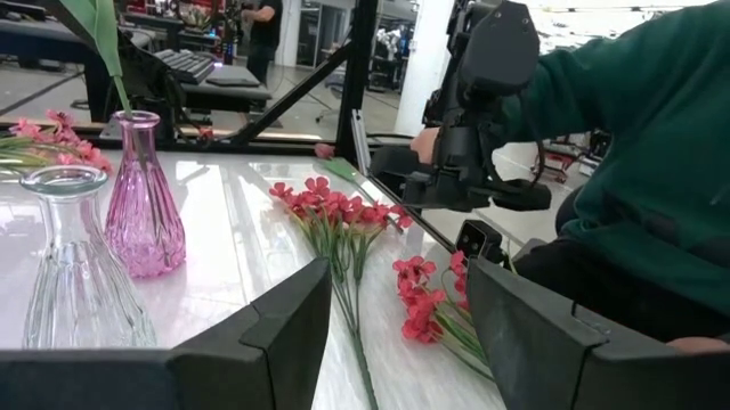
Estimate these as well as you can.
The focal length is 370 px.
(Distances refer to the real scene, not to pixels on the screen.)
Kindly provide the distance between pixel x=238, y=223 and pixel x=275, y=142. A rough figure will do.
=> 36 centimetres
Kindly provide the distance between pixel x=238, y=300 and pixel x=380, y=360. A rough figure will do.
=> 15 centimetres
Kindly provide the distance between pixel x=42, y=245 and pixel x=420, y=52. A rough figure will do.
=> 359 centimetres
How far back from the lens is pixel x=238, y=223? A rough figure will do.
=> 50 centimetres
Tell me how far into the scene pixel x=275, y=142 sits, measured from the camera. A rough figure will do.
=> 81 centimetres
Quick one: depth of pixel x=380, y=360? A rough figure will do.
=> 33 centimetres
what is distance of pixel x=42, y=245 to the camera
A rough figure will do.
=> 38 centimetres
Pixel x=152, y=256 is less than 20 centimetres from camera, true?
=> No
